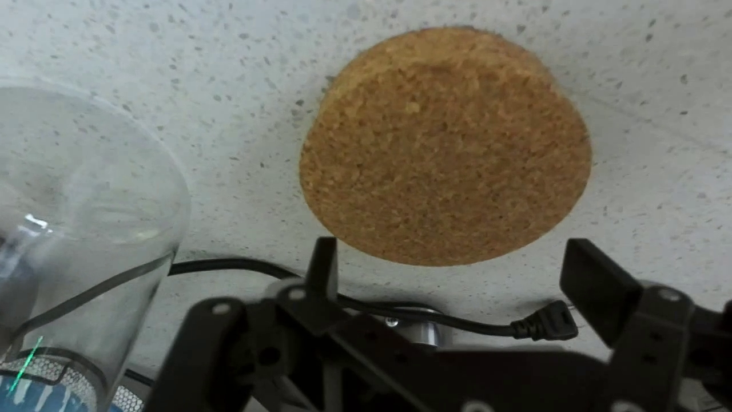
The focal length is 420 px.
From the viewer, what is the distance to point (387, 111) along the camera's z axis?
0.141m

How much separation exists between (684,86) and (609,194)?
0.199 ft

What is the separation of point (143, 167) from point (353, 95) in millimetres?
132

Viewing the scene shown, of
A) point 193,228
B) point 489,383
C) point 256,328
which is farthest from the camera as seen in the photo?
point 193,228

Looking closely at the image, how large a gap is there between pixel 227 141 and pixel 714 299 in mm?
310

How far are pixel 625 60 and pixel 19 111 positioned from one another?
0.255 m

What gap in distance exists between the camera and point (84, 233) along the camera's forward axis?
10.02 inches

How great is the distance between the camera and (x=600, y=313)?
135 millimetres

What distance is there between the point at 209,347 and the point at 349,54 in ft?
0.380

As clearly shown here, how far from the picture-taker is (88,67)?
17.1cm

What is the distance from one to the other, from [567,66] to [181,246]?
235 millimetres

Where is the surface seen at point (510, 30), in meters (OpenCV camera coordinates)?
(0.050, -0.063, 0.150)

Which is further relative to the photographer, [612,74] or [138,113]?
[138,113]

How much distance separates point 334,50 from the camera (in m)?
0.160

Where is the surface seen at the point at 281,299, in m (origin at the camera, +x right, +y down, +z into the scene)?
(-0.024, 0.025, 0.113)

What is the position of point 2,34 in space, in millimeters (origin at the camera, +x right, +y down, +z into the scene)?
(-142, -67, 162)

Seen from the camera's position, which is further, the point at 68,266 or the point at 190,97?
the point at 68,266

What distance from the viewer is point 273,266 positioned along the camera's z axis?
0.272 m

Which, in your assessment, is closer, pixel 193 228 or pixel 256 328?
pixel 256 328

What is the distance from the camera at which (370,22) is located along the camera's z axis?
15.1cm

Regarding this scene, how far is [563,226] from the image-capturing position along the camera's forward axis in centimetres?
22.7

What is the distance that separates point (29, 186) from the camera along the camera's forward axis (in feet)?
0.749

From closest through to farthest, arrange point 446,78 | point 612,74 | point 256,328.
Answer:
point 256,328 < point 446,78 < point 612,74
